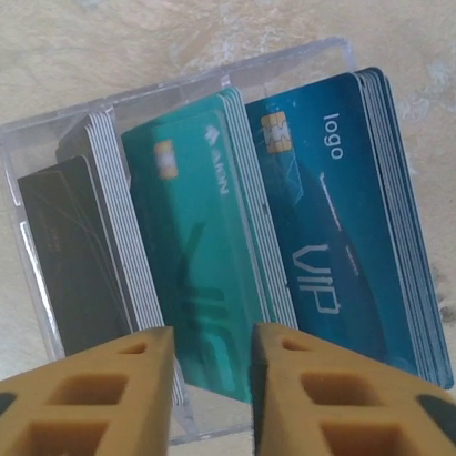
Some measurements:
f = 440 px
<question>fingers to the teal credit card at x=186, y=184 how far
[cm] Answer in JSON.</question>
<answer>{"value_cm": 4.7}</answer>
